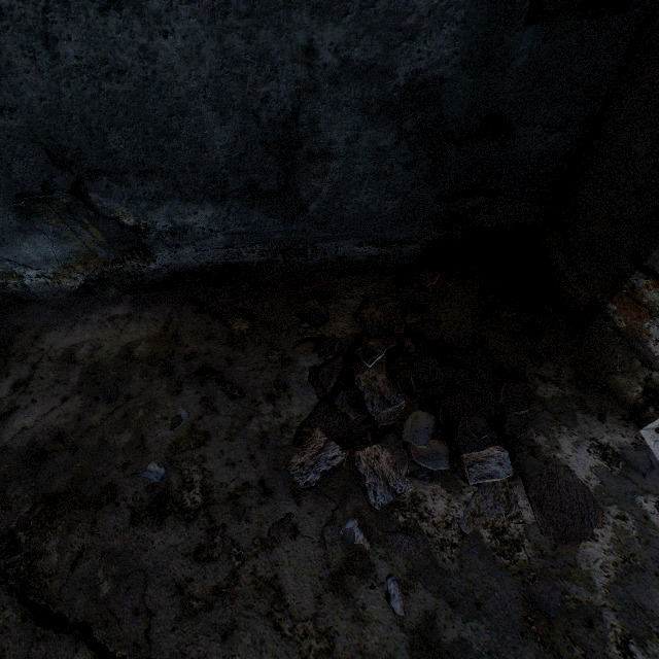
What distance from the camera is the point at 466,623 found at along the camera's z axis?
5.69 feet

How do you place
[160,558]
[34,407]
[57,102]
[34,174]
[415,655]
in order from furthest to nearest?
[34,407] > [34,174] > [57,102] > [160,558] > [415,655]

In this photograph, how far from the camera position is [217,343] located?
3041 millimetres

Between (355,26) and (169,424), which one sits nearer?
(355,26)

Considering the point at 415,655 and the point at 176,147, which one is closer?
the point at 415,655

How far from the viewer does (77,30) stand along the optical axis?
75.2 inches

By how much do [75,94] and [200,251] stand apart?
1.35 m

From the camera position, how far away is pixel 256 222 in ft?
9.62

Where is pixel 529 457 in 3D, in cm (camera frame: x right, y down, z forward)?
(132, 85, 217)

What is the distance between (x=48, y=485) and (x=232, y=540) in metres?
1.44

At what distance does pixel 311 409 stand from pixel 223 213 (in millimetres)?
1821

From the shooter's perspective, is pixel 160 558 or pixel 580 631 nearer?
pixel 580 631

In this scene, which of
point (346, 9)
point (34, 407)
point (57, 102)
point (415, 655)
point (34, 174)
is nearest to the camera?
point (415, 655)

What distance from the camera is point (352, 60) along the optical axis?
206 centimetres

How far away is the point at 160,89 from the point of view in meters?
2.14

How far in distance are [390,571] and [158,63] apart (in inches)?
132

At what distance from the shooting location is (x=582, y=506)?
6.60 feet

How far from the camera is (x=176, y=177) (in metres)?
2.59

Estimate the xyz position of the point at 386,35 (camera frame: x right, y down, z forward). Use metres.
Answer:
(0.34, -1.76, 1.98)

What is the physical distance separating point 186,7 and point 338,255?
1981mm

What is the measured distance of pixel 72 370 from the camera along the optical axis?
2.98m

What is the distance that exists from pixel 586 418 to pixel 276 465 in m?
2.23

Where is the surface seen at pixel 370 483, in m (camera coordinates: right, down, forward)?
(0.26, 0.99, 2.11)
